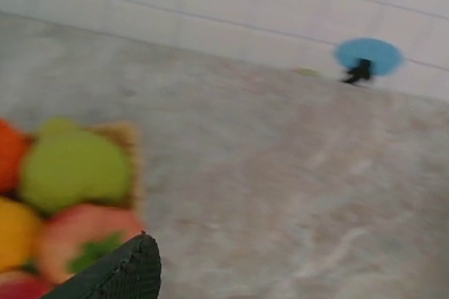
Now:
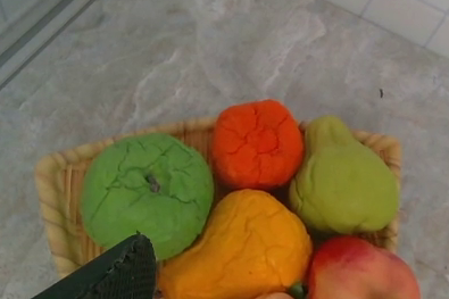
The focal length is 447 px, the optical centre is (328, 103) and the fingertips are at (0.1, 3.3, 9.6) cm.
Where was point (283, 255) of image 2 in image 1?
[2, 239]
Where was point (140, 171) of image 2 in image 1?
out of view
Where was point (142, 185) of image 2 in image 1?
out of view
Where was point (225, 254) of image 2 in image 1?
out of view
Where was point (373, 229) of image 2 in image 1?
[105, 196]
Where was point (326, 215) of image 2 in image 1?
[52, 195]
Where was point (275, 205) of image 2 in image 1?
out of view
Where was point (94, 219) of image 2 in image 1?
out of view
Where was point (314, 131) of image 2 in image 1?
[42, 134]
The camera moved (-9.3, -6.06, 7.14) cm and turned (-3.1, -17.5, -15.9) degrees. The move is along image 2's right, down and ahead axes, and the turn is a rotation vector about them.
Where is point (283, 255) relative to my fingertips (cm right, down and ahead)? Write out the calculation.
In image 1: (2, 239)
Lens distortion: small
With the camera's turn undone = (2, 239) rotated by (3.1, 17.5, 15.9) degrees = (162, 133)
Disparity in y = 133 − 255 = -122 px
Pixels from centre = 133 − 103 = 30 px
Depth = (focal length × move down − pixels from centre × move ahead) / disparity = (447 × (-6.06) − 30 × 7.14) / (-122) = (-2708.82 − 214.2) / (-122) = -2923.02 / (-122) = 24.0 cm
Right of the camera = (x − centre x) × depth / focal length = (283 − 328) × 24.0 / 447 = -2.4 cm
Down from the camera = (y − centre y) × depth / focal length = (255 − 103) × 24.0 / 447 = 8.2 cm
Offset = (right, down, depth) − fingertips = (-2.4, 8.2, 24.0) − (0.1, 3.3, 9.6) = (-2.5, 4.9, 14.4) cm
Would closing now pinch that exact spot? no
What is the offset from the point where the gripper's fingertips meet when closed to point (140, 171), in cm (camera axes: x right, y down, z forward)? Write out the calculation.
In image 1: out of view, so can't triangulate
Depth by eye ≈ 23.2 cm
Right of the camera = (x − centre x) × depth / focal length = (140 − 328) × 23.2 / 447 = -9.8 cm
Down from the camera = (y − centre y) × depth / focal length = (171 − 103) × 23.2 / 447 = 3.5 cm
Offset = (right, down, depth) − fingertips = (-9.8, 3.5, 23.2) − (0.1, 3.3, 9.6) = (-9.9, 0.2, 13.6) cm
Would closing now pinch that exact spot? no
